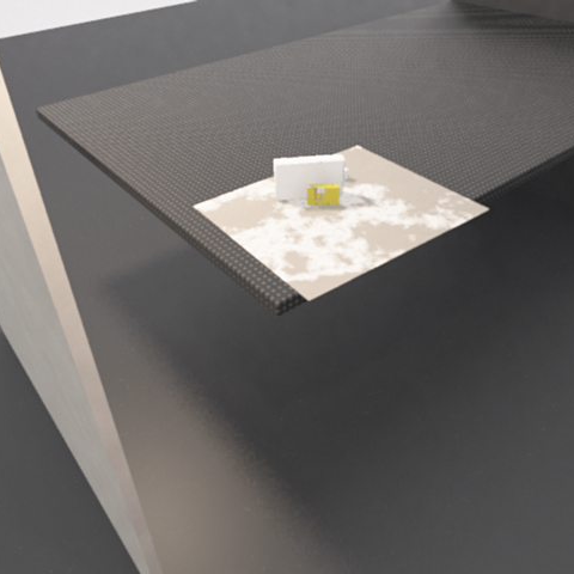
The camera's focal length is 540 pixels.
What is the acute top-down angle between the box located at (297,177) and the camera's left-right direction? 7 deg.
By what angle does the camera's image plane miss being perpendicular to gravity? 51 deg.
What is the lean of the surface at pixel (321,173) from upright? 0 deg.
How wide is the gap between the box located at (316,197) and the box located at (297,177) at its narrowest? 1.1 cm.
